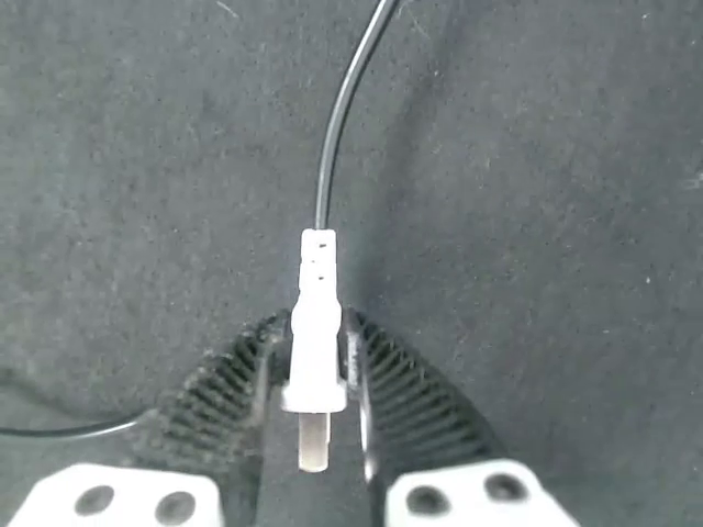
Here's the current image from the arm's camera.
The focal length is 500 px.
Q1. Of point x=88, y=31 and point x=693, y=491, is the latter farther from the camera? True or false?
A1. True

Q2. I need the actual distance from point x=159, y=429 to point x=104, y=352, not the on-screen one. (Unit: millimetres) A rough figure will do.
A2. 74 millimeters

Q3. I need to know: is point x=391, y=270 nearer the camera than point x=253, y=437 is? True or false?
A3. False

Q4. For point x=159, y=429 and point x=104, y=352, whose distance to the camera is larger?
A4. Point x=104, y=352

Q5. Camera-to-point x=92, y=504 range, in millimetres? A rough figure will do.
A5. 73 millimeters

Q6. need distance point x=88, y=31 to point x=92, y=504
(Unit: millimetres) A rough figure will do.
A6. 117 millimeters

